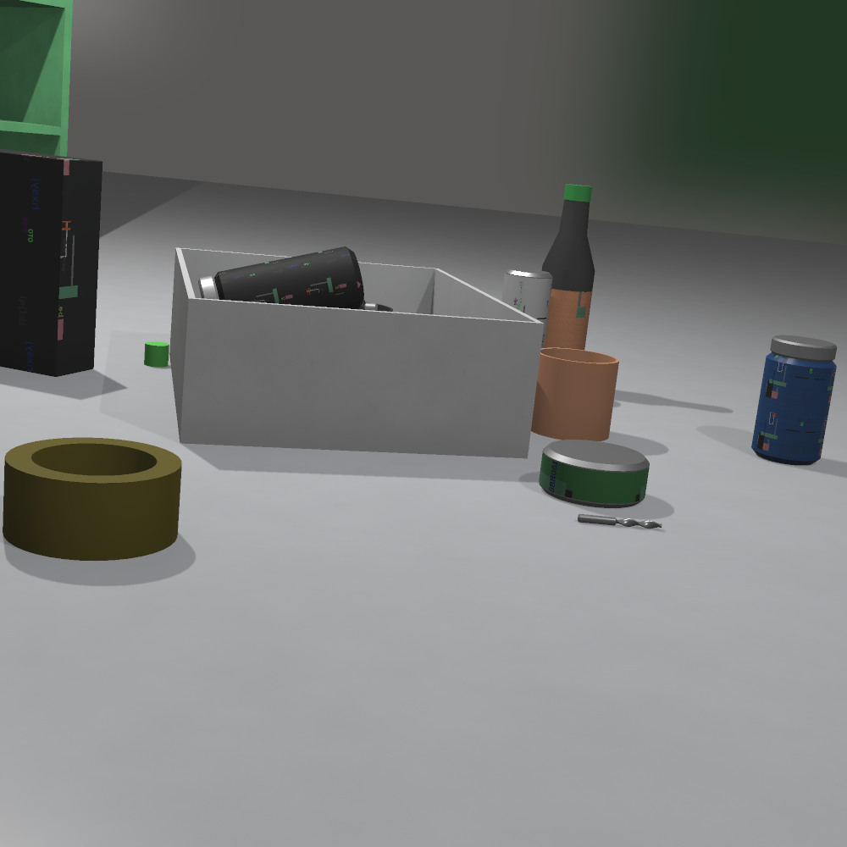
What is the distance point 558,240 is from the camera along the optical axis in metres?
1.405

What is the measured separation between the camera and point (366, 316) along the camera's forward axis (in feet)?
3.393

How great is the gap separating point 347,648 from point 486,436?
45.4 cm

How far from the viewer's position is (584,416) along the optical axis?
1.176 m

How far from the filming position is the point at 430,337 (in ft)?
3.446

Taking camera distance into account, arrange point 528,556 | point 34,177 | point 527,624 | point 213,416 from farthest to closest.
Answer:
point 34,177
point 213,416
point 528,556
point 527,624

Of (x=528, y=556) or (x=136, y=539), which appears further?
(x=528, y=556)

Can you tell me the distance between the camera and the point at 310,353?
40.60 inches

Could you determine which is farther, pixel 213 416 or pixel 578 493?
pixel 213 416

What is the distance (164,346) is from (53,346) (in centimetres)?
13.7

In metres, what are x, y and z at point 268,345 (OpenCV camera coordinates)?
(-0.127, -0.063, 1.022)

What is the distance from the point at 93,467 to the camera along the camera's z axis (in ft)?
2.681

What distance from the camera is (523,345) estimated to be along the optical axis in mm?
1069

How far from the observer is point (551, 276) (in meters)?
1.376

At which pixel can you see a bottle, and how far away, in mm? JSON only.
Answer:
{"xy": [570, 274], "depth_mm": 1394}

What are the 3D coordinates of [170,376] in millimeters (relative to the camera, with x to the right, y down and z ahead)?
(-261, -48, 1286)

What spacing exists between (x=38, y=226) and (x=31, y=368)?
0.140 metres

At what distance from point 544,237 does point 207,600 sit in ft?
11.403
